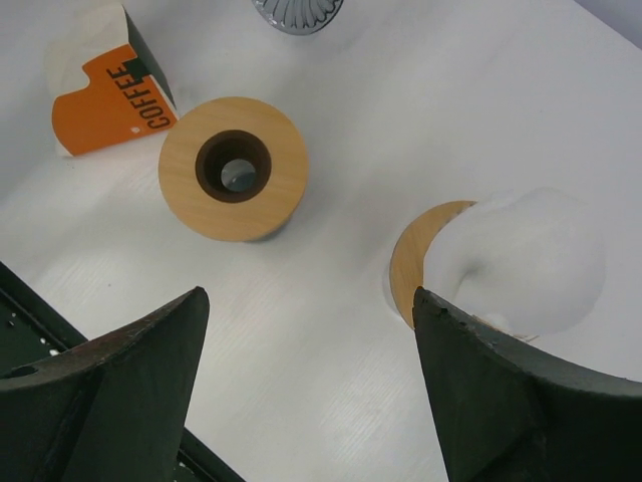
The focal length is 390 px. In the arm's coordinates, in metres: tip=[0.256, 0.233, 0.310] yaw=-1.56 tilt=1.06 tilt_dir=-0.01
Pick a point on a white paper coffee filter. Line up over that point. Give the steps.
White paper coffee filter: pixel (522, 261)
Going straight down, the gripper lands at: (304, 310)
Gap right in the picture ≈ 0.123 m
Gap up in the picture ≈ 0.024 m
Picture right, in the arm's axes = (cos(yaw), sin(yaw)) = (cos(-1.56), sin(-1.56)) = (0.011, -1.000)
Picture up, in the arm's axes = (-sin(yaw), cos(yaw)) = (1.000, 0.011)
Move = gap right × picture right + gap up × picture up = 0.123 × (0.011, -1.000) + 0.024 × (1.000, 0.011) = (0.025, -0.123) m
Target = tip + move = (0.256, 0.233) + (0.025, -0.123) = (0.281, 0.110) m
Distance to move = √(0.025² + (-0.123)²) = 0.126 m
Lined up to begin with (within 0.02 m)? 0.126 ≥ 0.02, so no
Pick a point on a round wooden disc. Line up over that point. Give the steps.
Round wooden disc: pixel (411, 265)
Going straight down, the gripper lands at: (304, 310)
Gap right in the picture ≈ 0.082 m
Gap up in the picture ≈ 0.032 m
Picture right, in the arm's axes = (cos(yaw), sin(yaw)) = (cos(-1.56), sin(-1.56)) = (0.011, -1.000)
Picture up, in the arm's axes = (-sin(yaw), cos(yaw)) = (1.000, 0.011)
Move = gap right × picture right + gap up × picture up = 0.082 × (0.011, -1.000) + 0.032 × (1.000, 0.011) = (0.033, -0.082) m
Target = tip + move = (0.256, 0.233) + (0.033, -0.082) = (0.289, 0.151) m
Distance to move = √(0.033² + (-0.082)²) = 0.088 m
Lined up to begin with (within 0.02 m)? 0.088 ≥ 0.02, so no
